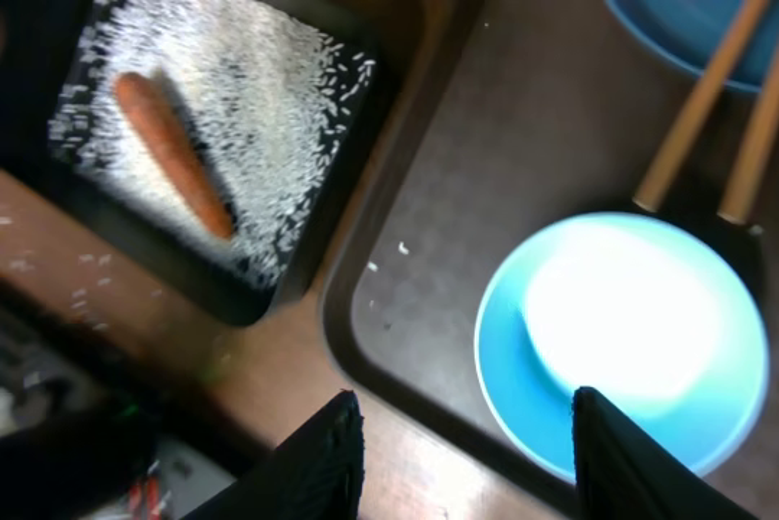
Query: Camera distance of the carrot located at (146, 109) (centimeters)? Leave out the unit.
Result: 29.7
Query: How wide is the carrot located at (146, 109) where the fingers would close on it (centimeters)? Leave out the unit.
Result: 2.3
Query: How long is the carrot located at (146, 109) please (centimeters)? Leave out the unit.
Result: 12.6
